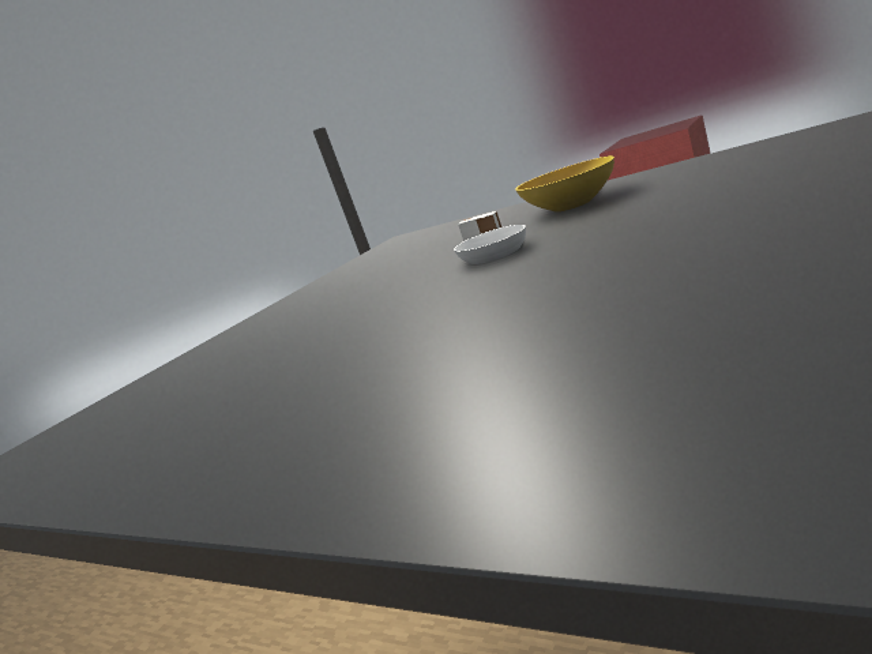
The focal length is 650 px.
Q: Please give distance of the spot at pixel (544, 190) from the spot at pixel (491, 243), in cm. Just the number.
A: 13
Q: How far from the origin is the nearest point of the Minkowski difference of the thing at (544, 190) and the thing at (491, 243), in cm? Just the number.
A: 11
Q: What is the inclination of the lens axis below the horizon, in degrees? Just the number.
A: 16
